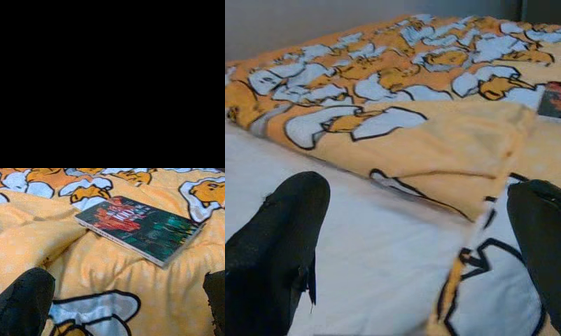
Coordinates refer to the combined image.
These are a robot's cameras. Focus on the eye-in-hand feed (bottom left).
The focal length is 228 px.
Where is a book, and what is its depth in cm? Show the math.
Location: (139, 227)
Edges: (83, 211), (182, 245)
Apparent span = √((182 - 83)² + (245 - 211)²) = 105 px
Physical span ≈ 19.6 cm
Distance = focal length × physical span / apparent span = 228 × 19.6 / 105 = 42.6 cm
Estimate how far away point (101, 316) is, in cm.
32.2
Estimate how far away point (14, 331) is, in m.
0.06
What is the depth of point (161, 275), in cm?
34.0
